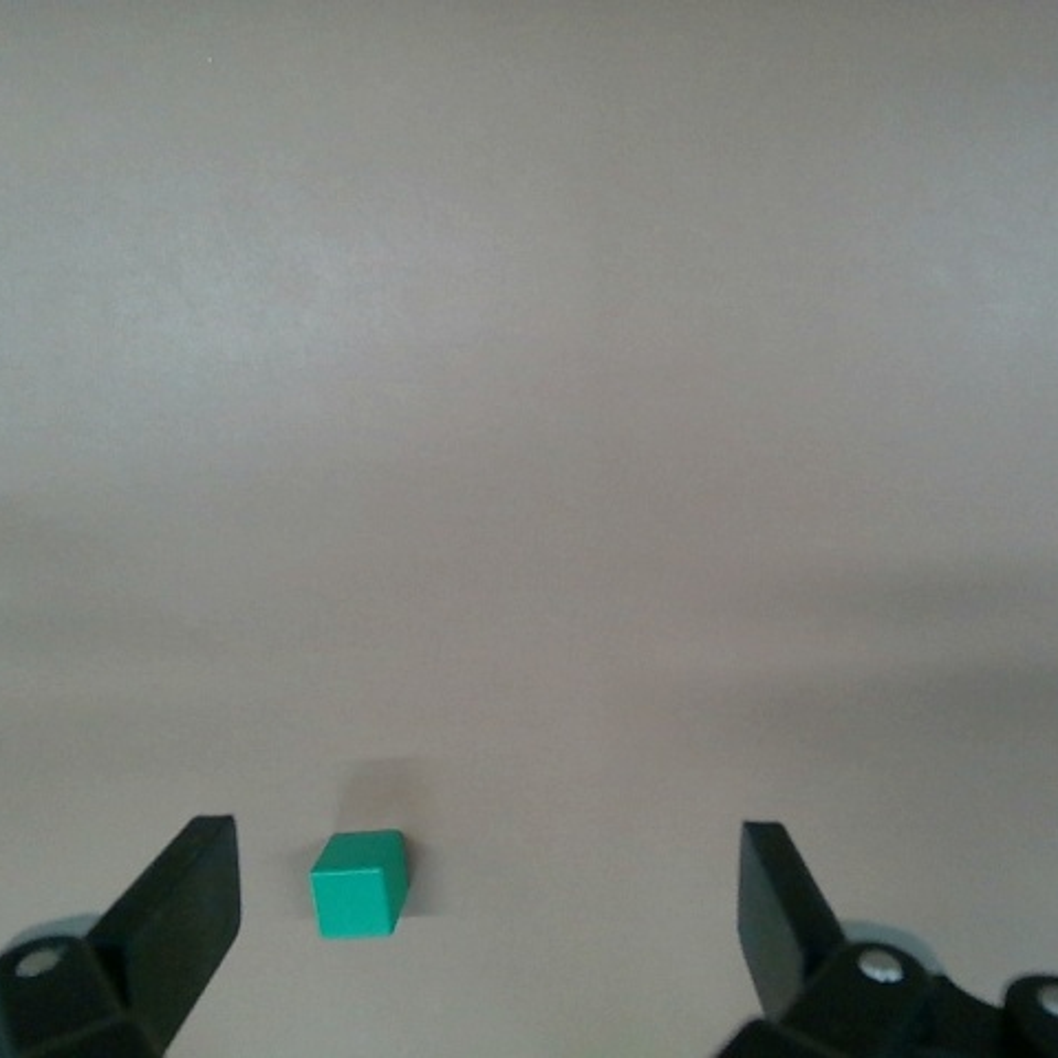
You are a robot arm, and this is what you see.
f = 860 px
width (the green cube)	6.3 centimetres.
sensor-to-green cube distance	54.6 centimetres.
